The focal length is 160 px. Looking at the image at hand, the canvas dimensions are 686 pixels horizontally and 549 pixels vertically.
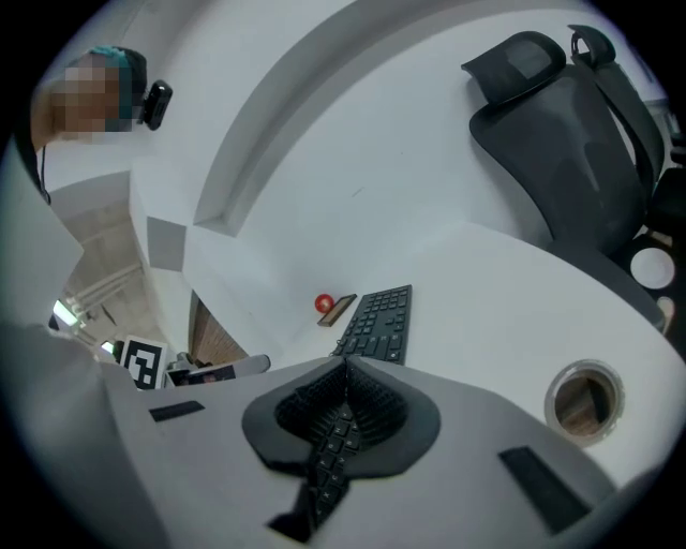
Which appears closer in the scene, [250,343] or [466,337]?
[466,337]

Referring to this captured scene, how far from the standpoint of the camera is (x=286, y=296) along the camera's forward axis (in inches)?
31.54

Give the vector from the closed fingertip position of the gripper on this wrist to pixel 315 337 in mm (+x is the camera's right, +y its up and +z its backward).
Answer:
(-103, -177, -463)

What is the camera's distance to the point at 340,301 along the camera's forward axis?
0.673 metres

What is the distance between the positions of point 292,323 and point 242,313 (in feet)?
0.794

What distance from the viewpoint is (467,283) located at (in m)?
0.246

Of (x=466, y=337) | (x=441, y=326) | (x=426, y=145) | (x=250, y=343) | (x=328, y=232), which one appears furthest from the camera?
(x=250, y=343)

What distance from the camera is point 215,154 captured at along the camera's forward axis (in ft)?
1.355

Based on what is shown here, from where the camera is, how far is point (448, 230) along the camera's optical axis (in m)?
0.466

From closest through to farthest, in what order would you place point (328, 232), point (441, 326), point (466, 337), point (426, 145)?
point (466, 337) < point (441, 326) < point (426, 145) < point (328, 232)

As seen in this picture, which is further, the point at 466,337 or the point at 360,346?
the point at 360,346

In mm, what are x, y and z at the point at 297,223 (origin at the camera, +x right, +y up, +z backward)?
(-192, 204, -617)

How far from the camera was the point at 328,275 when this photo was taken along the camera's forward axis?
0.671 meters

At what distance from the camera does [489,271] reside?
22.5cm

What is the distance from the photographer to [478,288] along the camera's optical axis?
0.716 ft

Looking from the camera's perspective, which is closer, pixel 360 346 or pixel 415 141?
pixel 360 346

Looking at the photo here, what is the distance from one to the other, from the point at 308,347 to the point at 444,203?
25.77 inches

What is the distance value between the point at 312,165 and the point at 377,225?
1.040 feet

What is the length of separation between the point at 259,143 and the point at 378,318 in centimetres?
77.6

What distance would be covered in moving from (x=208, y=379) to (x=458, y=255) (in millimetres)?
500

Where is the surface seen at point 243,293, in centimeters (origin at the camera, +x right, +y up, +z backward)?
(-46.4, -8.5, -66.9)

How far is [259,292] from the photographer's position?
2.386 ft

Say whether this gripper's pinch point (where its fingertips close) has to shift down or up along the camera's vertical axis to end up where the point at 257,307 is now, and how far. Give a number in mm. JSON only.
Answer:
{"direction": "down", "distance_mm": 96}

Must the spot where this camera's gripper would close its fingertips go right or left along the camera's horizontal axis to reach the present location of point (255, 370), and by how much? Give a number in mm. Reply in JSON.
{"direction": "left", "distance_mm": 112}

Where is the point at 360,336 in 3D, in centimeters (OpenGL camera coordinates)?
(2.7, -11.1, -28.3)

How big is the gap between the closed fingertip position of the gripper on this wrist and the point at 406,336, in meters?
0.170

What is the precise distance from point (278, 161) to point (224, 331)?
168.7 centimetres
